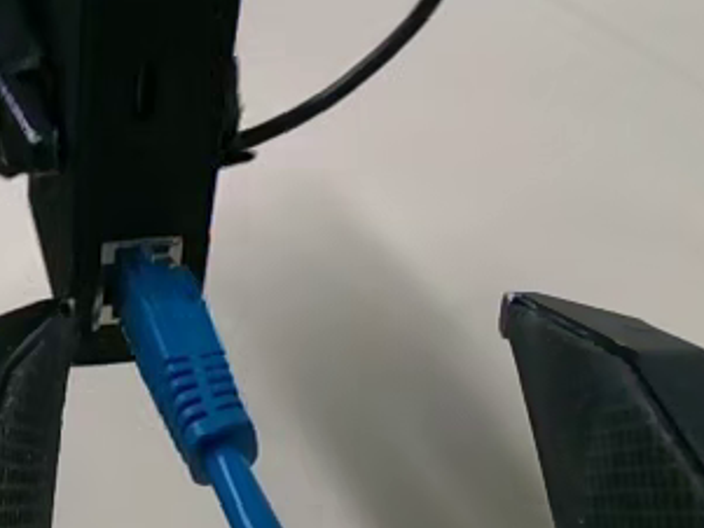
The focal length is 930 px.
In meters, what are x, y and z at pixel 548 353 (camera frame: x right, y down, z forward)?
(0.019, 0.009, 0.097)

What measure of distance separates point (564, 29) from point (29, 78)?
14.07 inches

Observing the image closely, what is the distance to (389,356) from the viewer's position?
1.090 feet

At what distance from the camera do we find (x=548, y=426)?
97mm

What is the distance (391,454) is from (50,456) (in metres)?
0.224

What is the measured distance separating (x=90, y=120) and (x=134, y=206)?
16mm

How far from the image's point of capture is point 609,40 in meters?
0.431

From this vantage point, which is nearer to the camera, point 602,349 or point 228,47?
point 602,349

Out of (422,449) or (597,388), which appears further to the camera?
(422,449)

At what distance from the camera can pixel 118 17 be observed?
0.365ft

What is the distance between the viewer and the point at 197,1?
0.115 meters

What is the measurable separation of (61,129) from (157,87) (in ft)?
0.052

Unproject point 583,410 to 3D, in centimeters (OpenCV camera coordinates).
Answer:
(2.1, 1.3, 8.8)

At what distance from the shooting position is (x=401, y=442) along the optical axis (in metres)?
0.304

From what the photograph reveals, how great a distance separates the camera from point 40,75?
125mm

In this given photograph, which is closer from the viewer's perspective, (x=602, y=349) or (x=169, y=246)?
(x=602, y=349)

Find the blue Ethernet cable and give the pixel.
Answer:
(185,363)

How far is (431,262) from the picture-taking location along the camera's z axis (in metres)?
0.361
